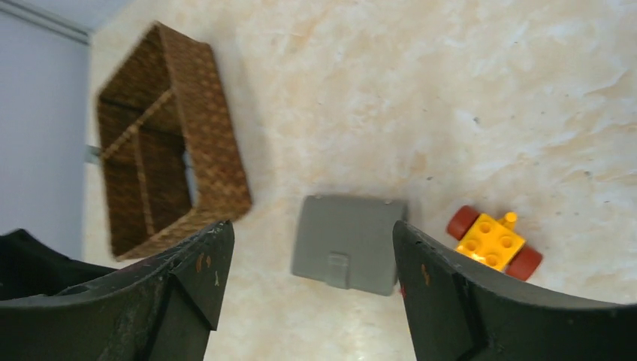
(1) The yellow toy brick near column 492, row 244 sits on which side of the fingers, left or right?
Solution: I'd say right.
